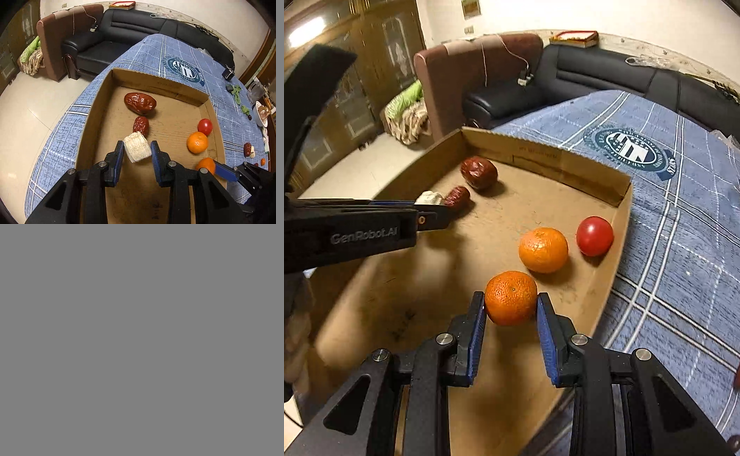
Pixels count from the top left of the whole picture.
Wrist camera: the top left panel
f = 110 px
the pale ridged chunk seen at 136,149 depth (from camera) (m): 0.106
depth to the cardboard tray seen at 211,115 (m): 0.170
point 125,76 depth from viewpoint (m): 0.166
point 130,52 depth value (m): 0.269
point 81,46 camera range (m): 0.809
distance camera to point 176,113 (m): 0.185
